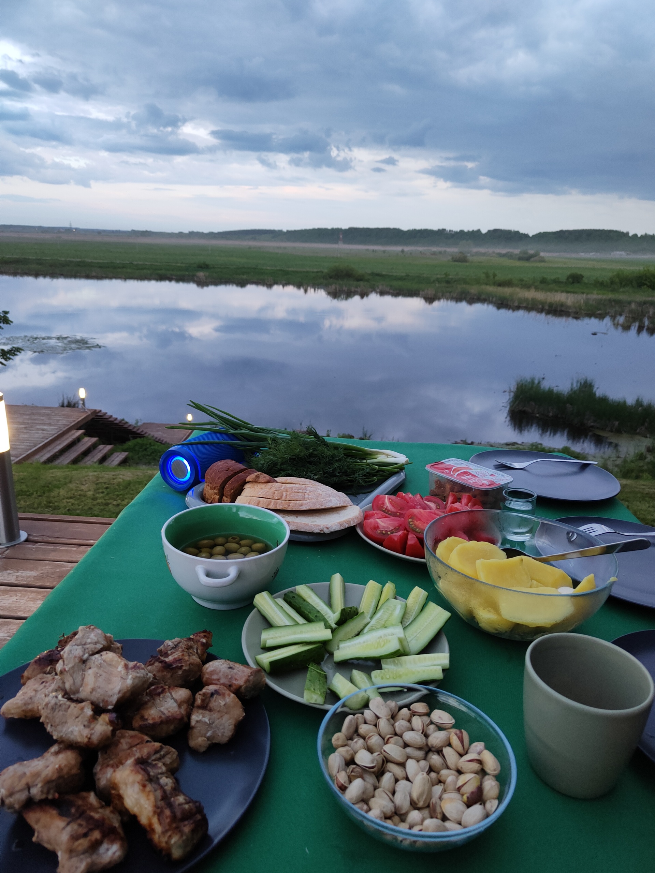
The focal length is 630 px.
Question: Say how much deeper the plate of cucumber slices at pixel (346, 641) sits than the bowl of pistachios at pixel (417, 769). Use cm.
Answer: 15.2 cm

Question: From the glass bowl at pixel (461, 721), how far is the dark blue plate at pixel (553, 477)? Use cm.
Answer: 68.0 cm

Question: Less than 50 cm between the lens and the dark blue plate at pixel (553, 477)? Reply YES or NO.
Answer: NO

Question: dist the white plate at pixel (328, 664) to the white ceramic bowl at pixel (227, 572)? Use cm.
Answer: 13.4 cm

Question: Is the glass bowl at pixel (461, 721) less than 20 cm away from where the picture was taken? Reply YES or NO.
Answer: NO

